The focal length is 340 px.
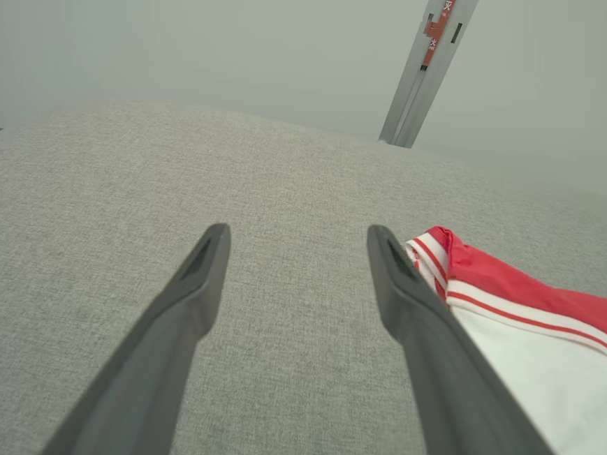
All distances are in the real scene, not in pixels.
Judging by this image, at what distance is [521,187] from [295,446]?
41.2cm

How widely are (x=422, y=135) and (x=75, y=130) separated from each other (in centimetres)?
66.5

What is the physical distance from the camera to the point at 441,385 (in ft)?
0.211

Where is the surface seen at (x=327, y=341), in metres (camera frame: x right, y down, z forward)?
(0.014, 0.069, 0.210)

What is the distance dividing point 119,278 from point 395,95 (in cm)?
67.5

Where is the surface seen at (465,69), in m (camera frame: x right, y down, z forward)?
(0.320, -0.313, 0.670)

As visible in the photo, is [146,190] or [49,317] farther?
[146,190]

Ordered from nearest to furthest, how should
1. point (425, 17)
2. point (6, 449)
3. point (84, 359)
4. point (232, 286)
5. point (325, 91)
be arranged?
point (6, 449) < point (84, 359) < point (232, 286) < point (425, 17) < point (325, 91)

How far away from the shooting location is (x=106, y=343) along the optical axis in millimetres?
181

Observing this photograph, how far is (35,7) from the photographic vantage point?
0.622 m

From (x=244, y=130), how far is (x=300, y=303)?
0.250 m

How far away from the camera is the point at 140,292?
20.7 cm

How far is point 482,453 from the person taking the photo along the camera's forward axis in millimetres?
53

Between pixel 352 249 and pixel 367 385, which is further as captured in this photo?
pixel 352 249

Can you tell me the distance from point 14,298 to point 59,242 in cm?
4.7

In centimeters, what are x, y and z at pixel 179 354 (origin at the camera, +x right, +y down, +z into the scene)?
(-2.6, 2.6, 7.0)

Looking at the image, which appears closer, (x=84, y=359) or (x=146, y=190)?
(x=84, y=359)

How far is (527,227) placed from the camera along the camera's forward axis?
0.347 meters

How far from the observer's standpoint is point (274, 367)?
7.59 inches

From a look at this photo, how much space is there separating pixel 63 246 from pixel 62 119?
212 millimetres

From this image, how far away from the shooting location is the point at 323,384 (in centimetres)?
19.2

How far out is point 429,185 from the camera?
14.83 inches

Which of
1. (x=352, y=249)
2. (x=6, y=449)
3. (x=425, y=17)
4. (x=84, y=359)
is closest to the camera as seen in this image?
(x=6, y=449)
